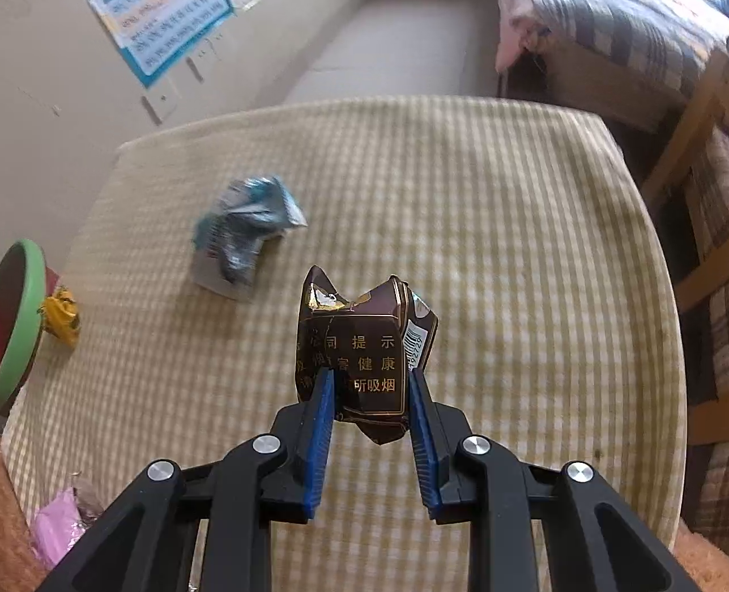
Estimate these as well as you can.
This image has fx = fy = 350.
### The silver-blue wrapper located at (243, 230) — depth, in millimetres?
212 mm

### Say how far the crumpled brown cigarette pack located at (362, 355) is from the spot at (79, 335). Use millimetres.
288 mm

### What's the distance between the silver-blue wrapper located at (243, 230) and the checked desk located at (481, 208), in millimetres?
157 mm

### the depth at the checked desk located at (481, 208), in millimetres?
219 mm

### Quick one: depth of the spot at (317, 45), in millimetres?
1137 mm

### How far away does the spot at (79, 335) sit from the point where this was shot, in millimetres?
239 mm

